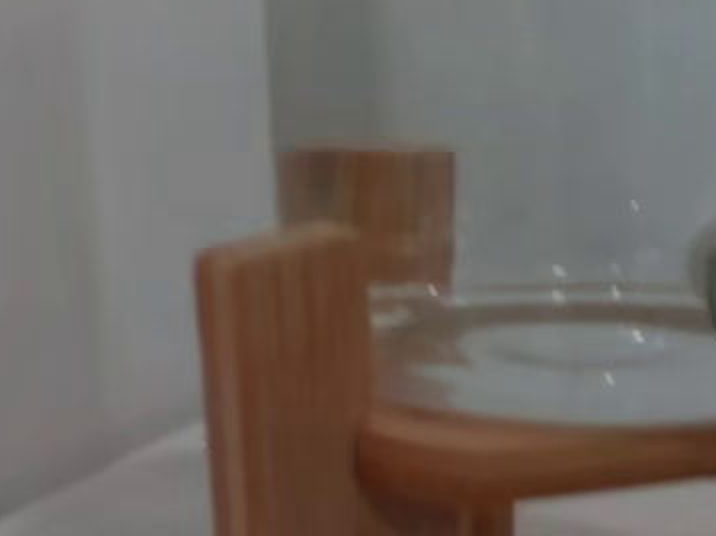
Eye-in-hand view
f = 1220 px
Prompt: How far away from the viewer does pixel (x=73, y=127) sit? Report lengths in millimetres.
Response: About 454 millimetres

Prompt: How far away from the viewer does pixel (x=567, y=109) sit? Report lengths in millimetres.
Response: About 234 millimetres

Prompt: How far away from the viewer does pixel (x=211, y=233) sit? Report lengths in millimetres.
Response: About 527 millimetres

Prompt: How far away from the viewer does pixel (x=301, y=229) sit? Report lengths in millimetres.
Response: About 237 millimetres

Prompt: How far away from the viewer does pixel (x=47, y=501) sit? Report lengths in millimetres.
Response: About 454 millimetres

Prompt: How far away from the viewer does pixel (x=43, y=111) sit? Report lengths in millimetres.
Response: About 441 millimetres

